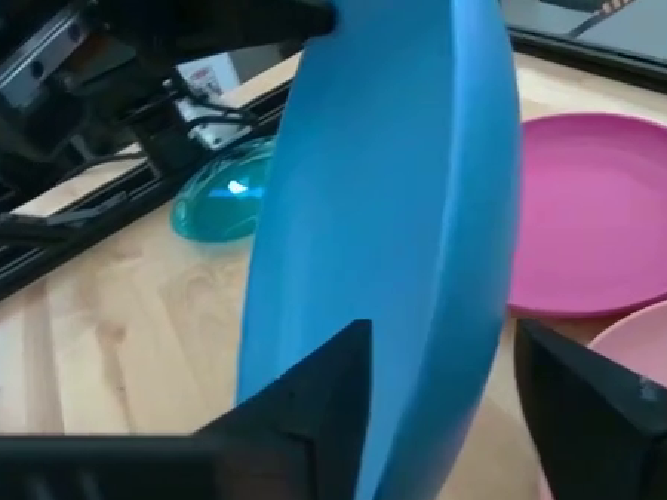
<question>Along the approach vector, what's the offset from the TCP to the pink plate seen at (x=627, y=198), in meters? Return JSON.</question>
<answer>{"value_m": 0.229}</answer>
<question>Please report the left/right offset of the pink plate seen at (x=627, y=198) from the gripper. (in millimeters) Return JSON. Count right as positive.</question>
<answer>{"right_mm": 150}</answer>
